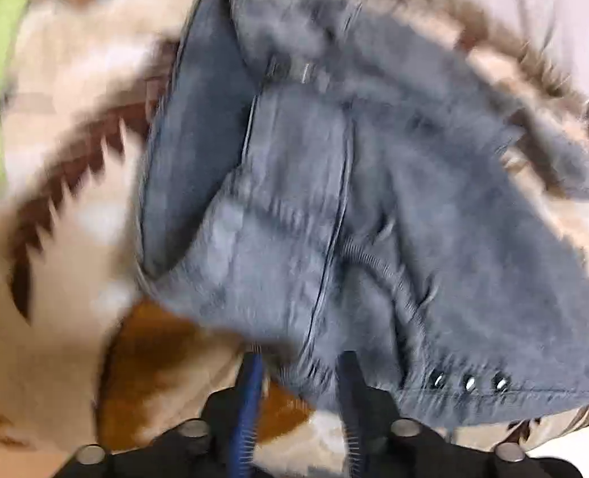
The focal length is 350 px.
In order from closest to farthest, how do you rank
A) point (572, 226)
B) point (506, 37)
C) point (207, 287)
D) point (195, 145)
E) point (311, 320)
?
point (207, 287), point (311, 320), point (195, 145), point (572, 226), point (506, 37)

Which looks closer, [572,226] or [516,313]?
[516,313]

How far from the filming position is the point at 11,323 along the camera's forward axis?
0.419ft

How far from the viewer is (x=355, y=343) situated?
16.9 cm

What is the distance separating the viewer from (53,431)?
13.2cm

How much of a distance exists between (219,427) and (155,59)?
232 mm

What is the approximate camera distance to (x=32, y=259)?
0.460ft

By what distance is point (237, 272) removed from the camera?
14.9cm

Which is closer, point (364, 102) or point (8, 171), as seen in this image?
point (8, 171)

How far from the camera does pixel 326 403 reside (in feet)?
0.523

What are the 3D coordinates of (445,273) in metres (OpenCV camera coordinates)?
(0.097, 0.021, 0.211)

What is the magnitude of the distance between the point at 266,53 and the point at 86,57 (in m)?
0.129

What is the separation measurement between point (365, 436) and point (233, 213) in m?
0.119

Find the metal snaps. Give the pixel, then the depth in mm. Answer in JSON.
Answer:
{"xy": [468, 382], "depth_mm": 176}

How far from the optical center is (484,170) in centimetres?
26.3

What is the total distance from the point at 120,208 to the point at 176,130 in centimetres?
5.3

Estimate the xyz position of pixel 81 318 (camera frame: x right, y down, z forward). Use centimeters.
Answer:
(-10.3, 3.6, 14.4)

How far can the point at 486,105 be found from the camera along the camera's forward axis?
0.340 meters
